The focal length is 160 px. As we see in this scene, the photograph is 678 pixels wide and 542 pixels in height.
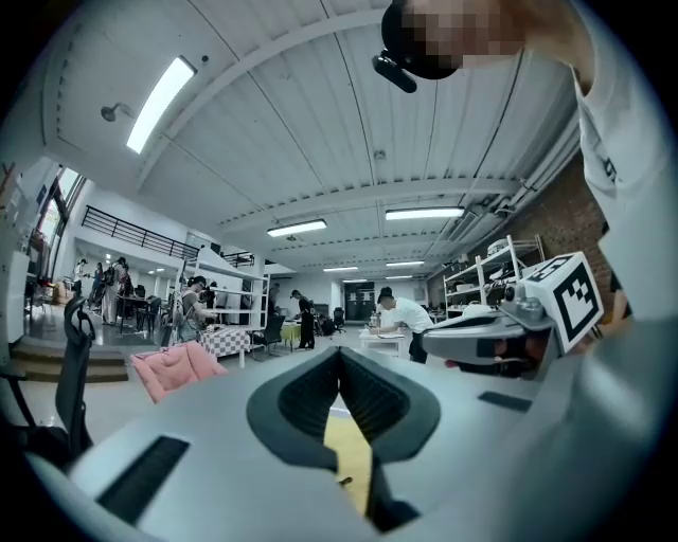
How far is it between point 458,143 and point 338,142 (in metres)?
1.466

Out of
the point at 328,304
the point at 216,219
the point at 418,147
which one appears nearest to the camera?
the point at 418,147

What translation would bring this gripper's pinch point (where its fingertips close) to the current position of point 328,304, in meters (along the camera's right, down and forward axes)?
(-0.300, 1.075, 5.028)

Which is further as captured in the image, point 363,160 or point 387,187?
point 387,187

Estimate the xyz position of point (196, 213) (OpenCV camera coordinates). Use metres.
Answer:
(-2.969, -1.195, 2.595)

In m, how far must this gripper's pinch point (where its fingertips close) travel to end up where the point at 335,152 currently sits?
2.173

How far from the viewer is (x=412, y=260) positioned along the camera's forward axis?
16.405ft

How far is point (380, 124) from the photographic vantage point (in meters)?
1.299

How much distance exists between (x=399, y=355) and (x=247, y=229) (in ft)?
12.837

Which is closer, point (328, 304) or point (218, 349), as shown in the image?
point (218, 349)

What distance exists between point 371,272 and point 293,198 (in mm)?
3643

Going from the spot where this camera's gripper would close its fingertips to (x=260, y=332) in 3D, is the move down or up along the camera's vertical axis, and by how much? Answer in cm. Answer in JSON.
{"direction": "down", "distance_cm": 139.2}

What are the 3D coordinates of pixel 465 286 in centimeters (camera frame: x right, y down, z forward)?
(305.8, 39.4, 321.4)

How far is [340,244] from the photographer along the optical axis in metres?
4.364

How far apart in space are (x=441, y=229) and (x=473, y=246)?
1229 mm

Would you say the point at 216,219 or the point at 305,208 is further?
the point at 216,219

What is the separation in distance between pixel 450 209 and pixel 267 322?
3.897 metres

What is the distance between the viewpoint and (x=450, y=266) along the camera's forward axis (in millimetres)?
3945

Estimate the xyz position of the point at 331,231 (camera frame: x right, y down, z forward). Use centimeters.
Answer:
(-16.1, -91.7, 370.3)

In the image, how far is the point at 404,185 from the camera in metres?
2.111

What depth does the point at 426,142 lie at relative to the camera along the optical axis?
143.8 cm

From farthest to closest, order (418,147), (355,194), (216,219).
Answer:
(216,219)
(355,194)
(418,147)

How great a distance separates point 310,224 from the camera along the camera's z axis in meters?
2.729

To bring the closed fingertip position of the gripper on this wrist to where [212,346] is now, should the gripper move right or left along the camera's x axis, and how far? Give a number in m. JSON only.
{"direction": "left", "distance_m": 1.589}

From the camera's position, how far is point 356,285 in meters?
5.439

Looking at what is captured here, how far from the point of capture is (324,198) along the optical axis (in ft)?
8.073

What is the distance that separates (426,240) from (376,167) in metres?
2.691
